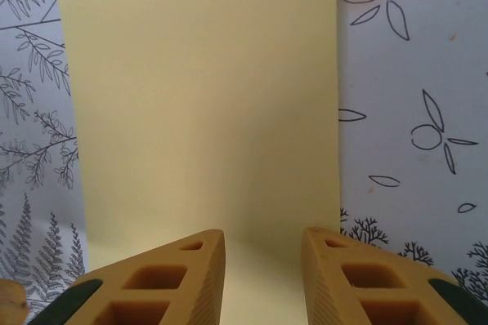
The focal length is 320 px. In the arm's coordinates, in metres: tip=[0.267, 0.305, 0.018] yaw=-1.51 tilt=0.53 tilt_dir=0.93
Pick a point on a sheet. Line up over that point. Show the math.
Sheet: at (431, 15)
Spot straight below the gripper: (271, 238)
Error right in the image ~ 0.041 m
Error up in the image ~ 0.063 m
Image right, in the arm's axes = (cos(yaw), sin(yaw)) = (cos(-1.51), sin(-1.51)) = (0.061, -0.998)
Image up, in the arm's axes = (-sin(yaw), cos(yaw)) = (0.998, 0.061)
Move = error right * image right + error up * image up = 0.041 * (0.061, -0.998) + 0.063 * (0.998, 0.061) = (0.065, -0.037) m
New position = tip + move = (0.267, 0.305) + (0.065, -0.037) = (0.332, 0.268) m
Distance to move = sqrt(0.065**2 + (-0.037)**2) = 0.075 m
Lined up already (within 0.02 m)? 0.075 >= 0.02, so no
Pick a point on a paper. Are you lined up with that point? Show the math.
Paper: at (200, 38)
Spot straight below the gripper: (271, 238)
Error right in the image ~ -0.022 m
Error up in the image ~ 0.060 m
Image right, in the arm's axes = (cos(yaw), sin(yaw)) = (cos(-1.51), sin(-1.51)) = (0.061, -0.998)
Image up, in the arm's axes = (-sin(yaw), cos(yaw)) = (0.998, 0.061)
Move = error right * image right + error up * image up = -0.022 * (0.061, -0.998) + 0.060 * (0.998, 0.061) = (0.059, 0.026) m
New position = tip + move = (0.267, 0.305) + (0.059, 0.026) = (0.326, 0.331) m
Distance to move = sqrt(0.059**2 + 0.026**2) = 0.064 m
Lined up (within 0.02 m)? 0.064 >= 0.02, so no
